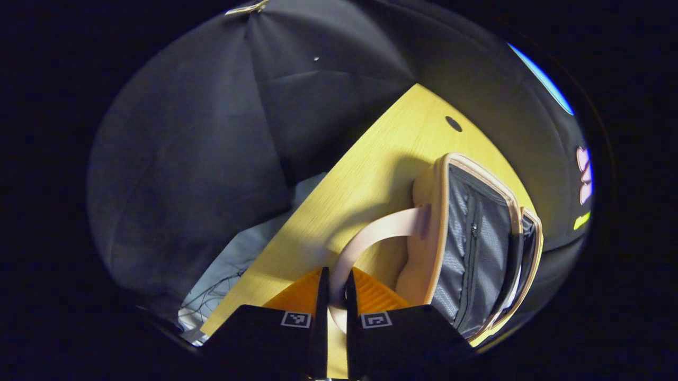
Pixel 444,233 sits 11.2 centimetres from the camera.
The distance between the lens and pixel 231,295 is 11.2 centimetres.
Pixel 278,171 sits 43.5 centimetres from the camera.
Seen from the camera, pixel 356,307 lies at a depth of 7.6 centimetres.
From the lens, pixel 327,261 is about 15.1 centimetres away.
